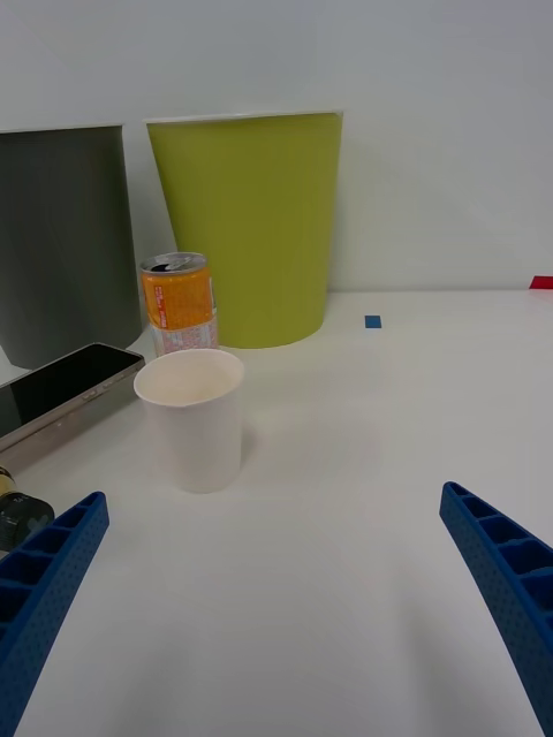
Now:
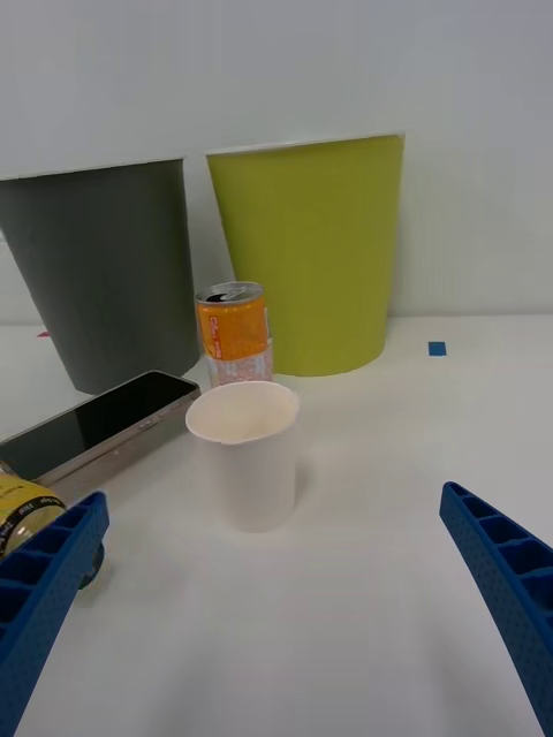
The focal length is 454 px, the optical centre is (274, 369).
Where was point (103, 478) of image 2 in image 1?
[45, 451]
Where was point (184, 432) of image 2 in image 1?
[129, 402]
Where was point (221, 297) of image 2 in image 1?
[166, 267]
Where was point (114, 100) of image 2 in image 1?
[43, 56]
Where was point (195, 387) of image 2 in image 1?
[139, 358]
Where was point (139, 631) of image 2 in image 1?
[93, 590]
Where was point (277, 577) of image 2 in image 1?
[225, 532]
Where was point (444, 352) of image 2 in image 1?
[379, 325]
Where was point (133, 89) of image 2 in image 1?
[63, 45]
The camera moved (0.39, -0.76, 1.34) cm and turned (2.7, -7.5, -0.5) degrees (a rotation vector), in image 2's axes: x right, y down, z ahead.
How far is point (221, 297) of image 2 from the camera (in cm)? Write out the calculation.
Same point in image 1: (166, 267)
Lens distortion: small
Without the rotation = (166, 267) rotated by (-2.7, 7.5, 0.5) degrees = (229, 291)
Disparity in x = 229 - 221 = 8 px, too small to triangulate
Depth ≈ 33.6 cm
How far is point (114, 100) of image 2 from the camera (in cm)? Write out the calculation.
Same point in image 1: (43, 56)
Lens distortion: small
Without the rotation = (43, 56) rotated by (-2.7, 7.5, 0.5) degrees = (121, 100)
Disparity in x = 121 - 114 = 7 px, too small to triangulate
Depth ≈ 55.5 cm
